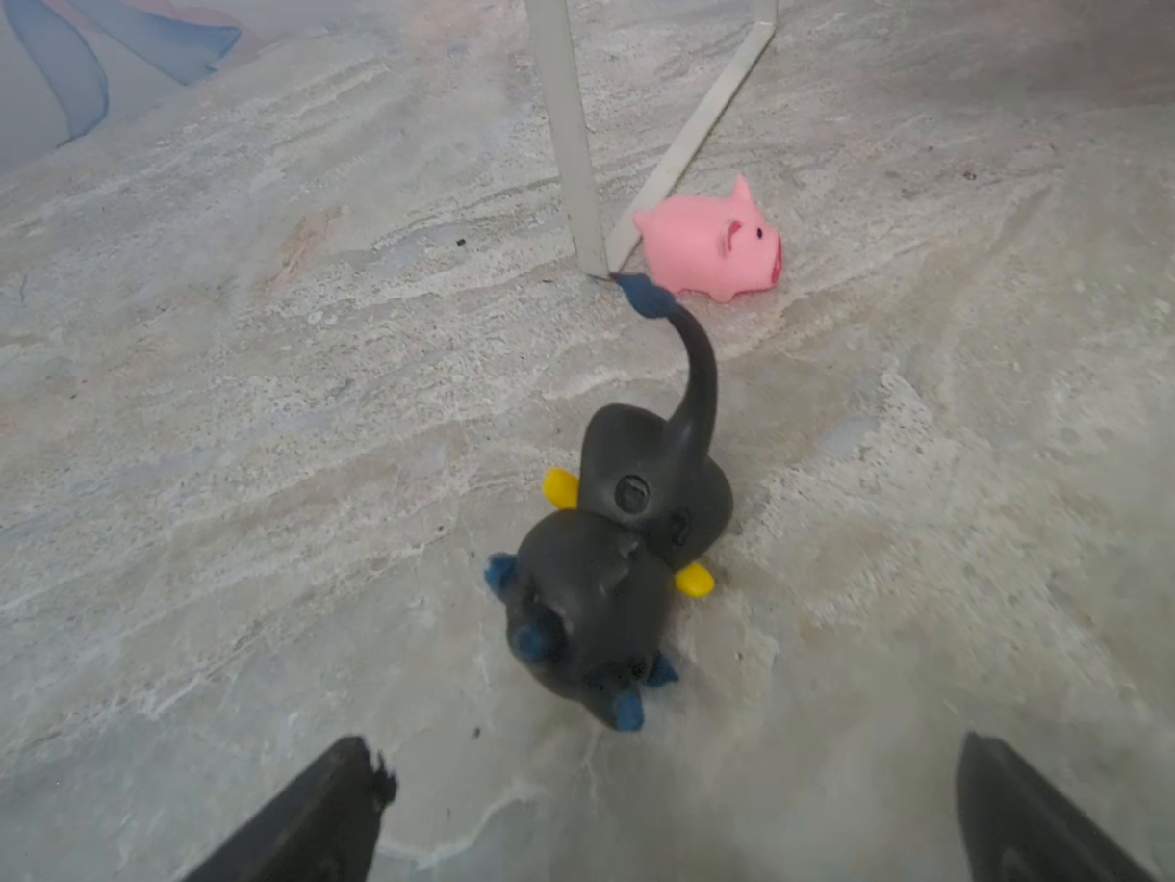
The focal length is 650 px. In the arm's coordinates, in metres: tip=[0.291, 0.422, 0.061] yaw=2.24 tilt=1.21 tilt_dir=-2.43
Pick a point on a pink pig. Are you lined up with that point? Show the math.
Pink pig: at (708, 239)
Going straight down, the gripper lands at: (684, 841)
Gap right in the image ≈ 0.012 m
Gap up in the image ≈ 0.150 m
Image right, in the arm's axes = (cos(yaw), sin(yaw)) = (cos(2.24), sin(2.24)) = (-0.620, 0.784)
Image up, in the arm's axes = (-sin(yaw), cos(yaw)) = (-0.784, -0.620)
Move = gap right · image right + gap up · image up = 0.012 · (-0.620, 0.784) + 0.150 · (-0.784, -0.620) = (-0.125, -0.084) m
New position = tip + move = (0.291, 0.422) + (-0.125, -0.084) = (0.166, 0.338) m
Distance to move = √((-0.125)² + (-0.084)²) = 0.151 m
Lined up (within 0.02 m)? 0.151 ≥ 0.02, so no
